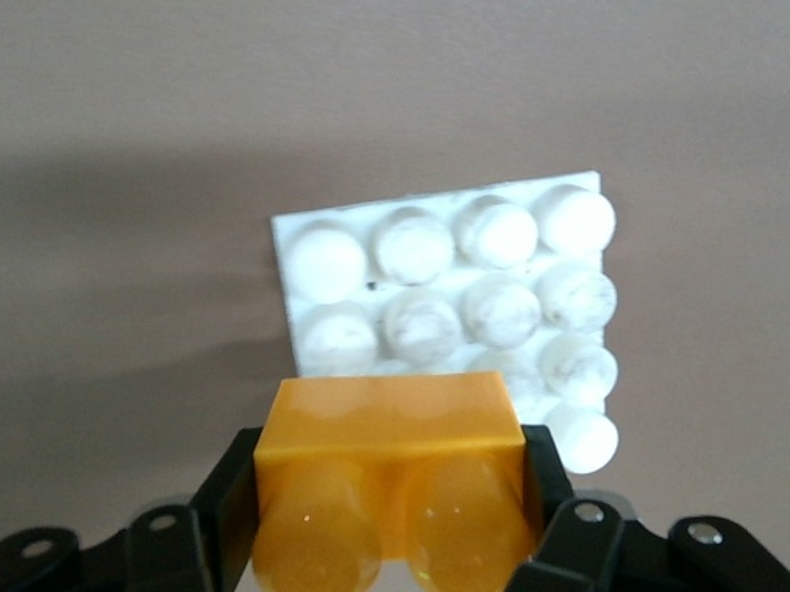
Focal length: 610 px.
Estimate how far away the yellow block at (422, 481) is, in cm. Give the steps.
True size ≈ 6.0 cm
Opposite edges: (257, 483), (521, 480)
Size in the image = sqrt((521 - 257)^2 + (483 - 480)^2) = 264 px
Distance = focal length * true size / size in the image = 610 * 6.0 / 264 = 13.9 cm
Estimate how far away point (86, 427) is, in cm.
22.1
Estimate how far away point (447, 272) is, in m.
0.233
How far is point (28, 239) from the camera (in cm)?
20.2
